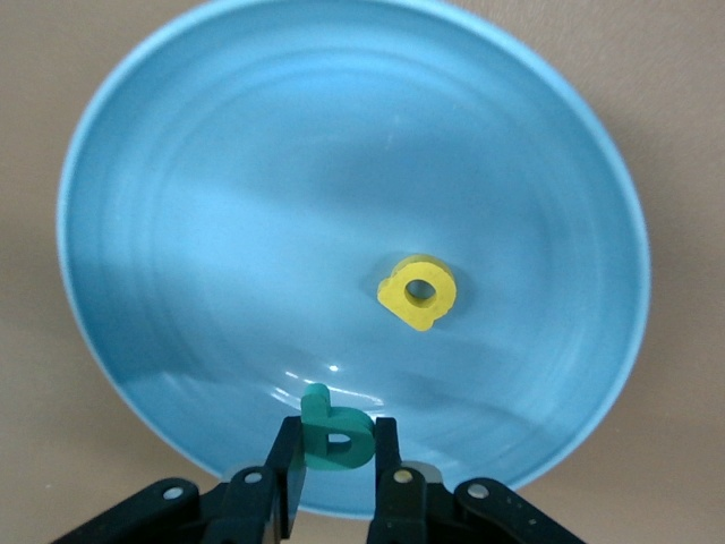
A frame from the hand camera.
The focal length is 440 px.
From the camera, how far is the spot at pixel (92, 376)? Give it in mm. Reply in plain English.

The range from the camera to the spot at pixel (92, 376) is 213 millimetres.

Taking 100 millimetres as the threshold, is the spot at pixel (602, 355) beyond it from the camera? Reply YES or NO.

YES.

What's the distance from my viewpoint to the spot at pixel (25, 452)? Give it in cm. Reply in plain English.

In this image, the depth of the spot at pixel (25, 452) is roughly 24.5 centimetres.

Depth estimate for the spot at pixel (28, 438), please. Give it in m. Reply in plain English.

The estimated depth of the spot at pixel (28, 438) from the camera is 0.239 metres.

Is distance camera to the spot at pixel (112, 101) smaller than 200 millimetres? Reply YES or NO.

YES.

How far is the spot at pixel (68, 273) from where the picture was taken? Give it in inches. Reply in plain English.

The distance between the lens and the spot at pixel (68, 273) is 6.1 inches.

